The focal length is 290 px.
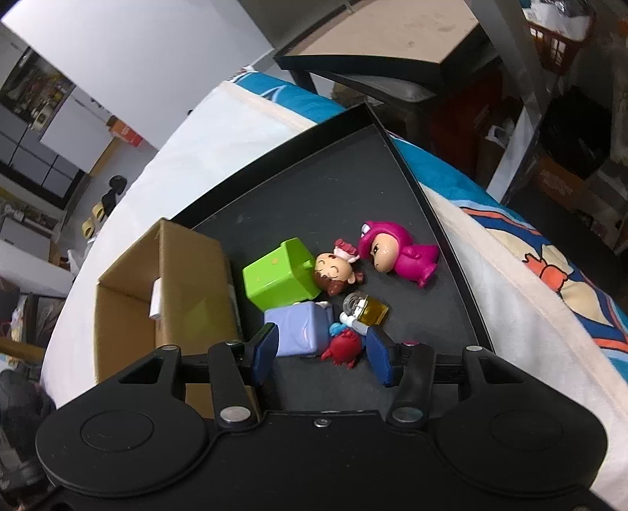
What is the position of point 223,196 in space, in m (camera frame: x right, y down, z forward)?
(-0.124, -0.081, 0.349)

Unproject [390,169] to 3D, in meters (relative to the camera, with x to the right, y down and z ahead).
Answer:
(0.068, -0.091, 0.278)

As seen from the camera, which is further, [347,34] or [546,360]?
[347,34]

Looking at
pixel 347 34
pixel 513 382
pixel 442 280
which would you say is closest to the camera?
pixel 513 382

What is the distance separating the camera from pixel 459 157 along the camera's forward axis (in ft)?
1.803

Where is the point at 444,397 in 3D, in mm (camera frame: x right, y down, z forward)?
(91, 103, 189)

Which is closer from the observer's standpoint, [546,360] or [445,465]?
[445,465]

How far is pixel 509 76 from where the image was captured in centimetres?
46.3

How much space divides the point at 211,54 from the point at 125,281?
143.5 cm

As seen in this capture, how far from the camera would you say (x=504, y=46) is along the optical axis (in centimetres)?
21.7

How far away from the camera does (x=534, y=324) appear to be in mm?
175

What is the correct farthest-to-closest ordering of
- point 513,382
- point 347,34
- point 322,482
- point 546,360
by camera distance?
point 347,34 → point 546,360 → point 513,382 → point 322,482

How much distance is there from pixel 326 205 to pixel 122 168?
87.19 inches

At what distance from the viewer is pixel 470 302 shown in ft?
0.632

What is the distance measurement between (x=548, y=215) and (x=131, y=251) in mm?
638

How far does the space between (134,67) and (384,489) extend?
5.322 feet

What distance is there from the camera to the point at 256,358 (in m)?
0.100

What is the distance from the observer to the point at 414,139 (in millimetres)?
412

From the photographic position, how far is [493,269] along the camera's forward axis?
203 mm

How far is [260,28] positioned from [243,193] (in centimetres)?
47.8

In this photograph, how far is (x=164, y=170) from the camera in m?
0.496

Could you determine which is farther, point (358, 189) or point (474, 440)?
point (358, 189)

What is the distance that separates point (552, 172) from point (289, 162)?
0.552 metres
